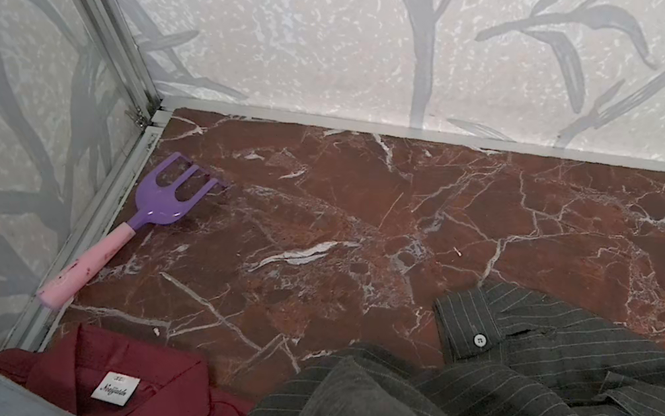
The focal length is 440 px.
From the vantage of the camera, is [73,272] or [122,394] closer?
[122,394]

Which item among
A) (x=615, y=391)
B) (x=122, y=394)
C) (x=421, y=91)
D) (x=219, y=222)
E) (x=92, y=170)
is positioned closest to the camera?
(x=615, y=391)

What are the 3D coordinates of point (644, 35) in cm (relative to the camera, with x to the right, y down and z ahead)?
(35.0, -18.1, 46.0)

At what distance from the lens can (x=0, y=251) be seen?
1.682ft

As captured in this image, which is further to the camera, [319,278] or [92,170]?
[92,170]

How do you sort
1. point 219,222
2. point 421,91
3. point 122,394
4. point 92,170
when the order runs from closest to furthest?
1. point 122,394
2. point 219,222
3. point 421,91
4. point 92,170

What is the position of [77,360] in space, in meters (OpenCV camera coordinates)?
(-0.229, 0.130, 0.437)

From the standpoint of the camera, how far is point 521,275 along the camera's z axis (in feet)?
1.55

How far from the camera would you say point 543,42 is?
49.4cm

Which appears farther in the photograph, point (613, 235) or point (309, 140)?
point (309, 140)

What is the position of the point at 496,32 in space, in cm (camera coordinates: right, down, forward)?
(19.2, -19.1, 49.9)

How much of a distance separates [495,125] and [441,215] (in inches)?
6.58

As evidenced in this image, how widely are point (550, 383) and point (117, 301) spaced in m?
0.44

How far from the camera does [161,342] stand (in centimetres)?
46.0

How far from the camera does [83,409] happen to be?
0.41m

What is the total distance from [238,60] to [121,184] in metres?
0.21

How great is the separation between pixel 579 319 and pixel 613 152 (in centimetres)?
27.9

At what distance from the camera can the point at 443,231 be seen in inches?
20.13

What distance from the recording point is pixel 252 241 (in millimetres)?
518

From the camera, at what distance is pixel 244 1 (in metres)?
0.55

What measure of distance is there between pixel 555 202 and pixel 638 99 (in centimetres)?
16.2

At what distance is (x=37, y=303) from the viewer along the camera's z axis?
526 mm

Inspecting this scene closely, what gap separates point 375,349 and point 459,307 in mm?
96
